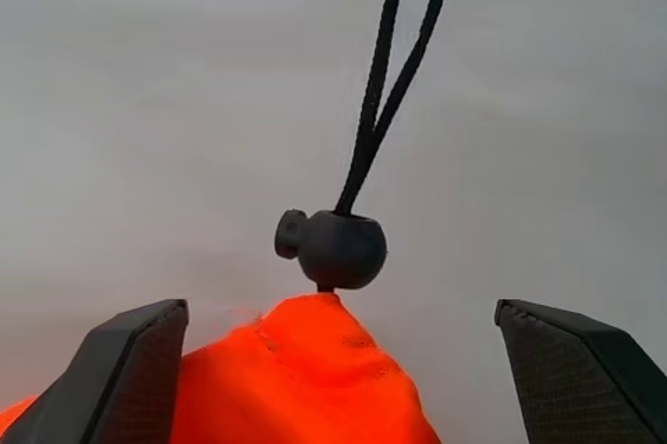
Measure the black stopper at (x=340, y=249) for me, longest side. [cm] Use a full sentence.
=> The true length of the black stopper at (x=340, y=249), not its pixel size, is 2.1 cm.
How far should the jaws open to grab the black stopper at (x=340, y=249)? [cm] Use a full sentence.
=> The span of the black stopper at (x=340, y=249) from edge to edge is 1.4 cm.
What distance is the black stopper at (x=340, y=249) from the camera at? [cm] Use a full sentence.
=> The black stopper at (x=340, y=249) appears at a camera distance of 9.7 cm.
